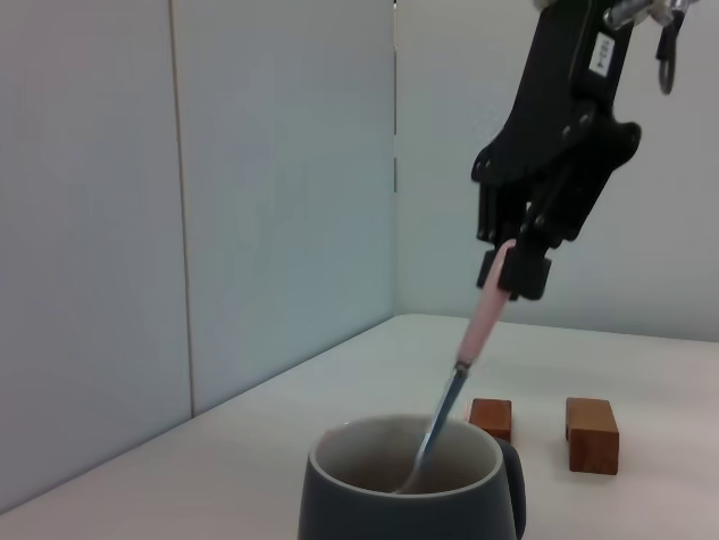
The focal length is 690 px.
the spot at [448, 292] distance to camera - 867 millimetres
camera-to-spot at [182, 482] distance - 445 millimetres
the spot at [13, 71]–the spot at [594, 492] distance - 415 millimetres
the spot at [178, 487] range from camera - 438 millimetres
